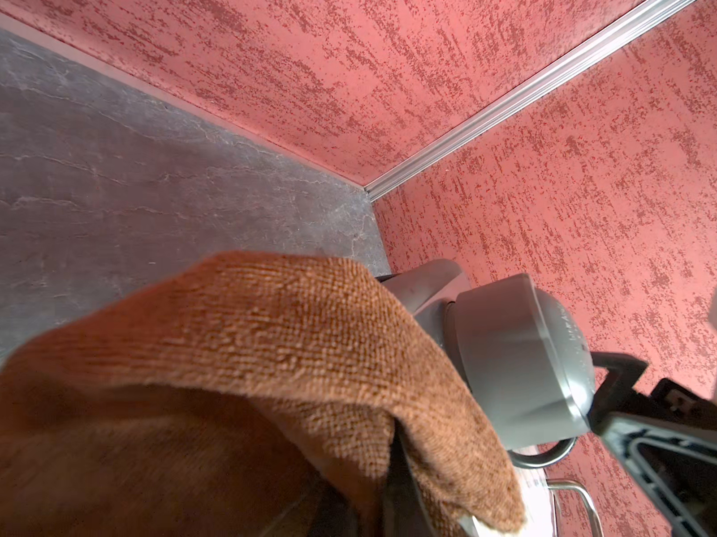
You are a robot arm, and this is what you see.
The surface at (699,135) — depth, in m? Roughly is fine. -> I'd estimate 0.49 m.
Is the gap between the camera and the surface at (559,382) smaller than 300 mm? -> Yes.
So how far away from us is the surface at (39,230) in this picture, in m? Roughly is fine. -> The camera is 0.26 m from the surface at (39,230).
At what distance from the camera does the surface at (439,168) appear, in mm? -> Estimated at 757 mm.
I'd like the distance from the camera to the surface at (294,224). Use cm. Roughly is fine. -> Somewhere near 52 cm.
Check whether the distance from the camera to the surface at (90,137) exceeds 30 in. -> No.
